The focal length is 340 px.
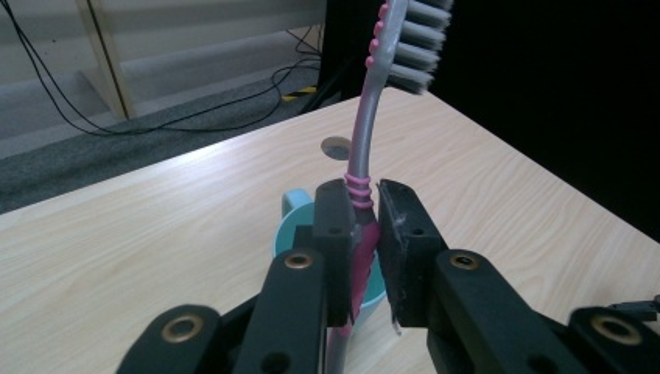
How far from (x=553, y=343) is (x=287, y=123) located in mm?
454

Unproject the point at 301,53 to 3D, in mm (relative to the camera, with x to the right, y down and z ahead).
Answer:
(-180, -827, 2092)

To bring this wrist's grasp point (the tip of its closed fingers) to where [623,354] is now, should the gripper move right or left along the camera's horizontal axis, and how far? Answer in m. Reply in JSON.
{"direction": "right", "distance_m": 0.036}

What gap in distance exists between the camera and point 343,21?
147.8 cm

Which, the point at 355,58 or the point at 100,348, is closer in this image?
the point at 100,348

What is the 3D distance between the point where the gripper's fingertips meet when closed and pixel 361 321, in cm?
16.0

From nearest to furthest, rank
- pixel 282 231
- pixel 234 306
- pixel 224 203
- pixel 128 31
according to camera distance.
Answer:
pixel 282 231
pixel 234 306
pixel 224 203
pixel 128 31

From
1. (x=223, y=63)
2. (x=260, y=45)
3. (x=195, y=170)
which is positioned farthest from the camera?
(x=260, y=45)

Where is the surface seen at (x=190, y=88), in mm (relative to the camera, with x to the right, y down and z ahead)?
(-687, -488, 1657)

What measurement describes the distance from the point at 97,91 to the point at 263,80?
30.46 inches

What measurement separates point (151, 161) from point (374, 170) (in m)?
1.141

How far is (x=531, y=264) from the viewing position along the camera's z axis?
1.231 ft

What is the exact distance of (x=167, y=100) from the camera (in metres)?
1.558

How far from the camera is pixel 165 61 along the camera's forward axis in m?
1.764

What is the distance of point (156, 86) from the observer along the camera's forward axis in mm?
1612

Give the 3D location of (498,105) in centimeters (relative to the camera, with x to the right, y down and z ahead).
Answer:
(44.9, -21.9, 89.6)

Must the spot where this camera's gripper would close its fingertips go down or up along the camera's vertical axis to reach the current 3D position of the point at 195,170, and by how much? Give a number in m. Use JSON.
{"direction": "up", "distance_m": 0.027}

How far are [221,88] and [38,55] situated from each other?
743 millimetres

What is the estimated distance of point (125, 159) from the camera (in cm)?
127.8

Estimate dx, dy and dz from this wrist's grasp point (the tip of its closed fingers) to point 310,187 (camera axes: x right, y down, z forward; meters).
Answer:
(-0.033, -0.007, 0.289)

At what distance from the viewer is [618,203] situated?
76.8cm

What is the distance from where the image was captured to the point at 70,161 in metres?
1.225

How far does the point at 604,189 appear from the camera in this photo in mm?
779

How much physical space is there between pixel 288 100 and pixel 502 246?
1.513m

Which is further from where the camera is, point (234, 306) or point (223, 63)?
point (223, 63)

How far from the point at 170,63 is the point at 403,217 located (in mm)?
1998

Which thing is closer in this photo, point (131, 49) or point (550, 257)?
point (550, 257)
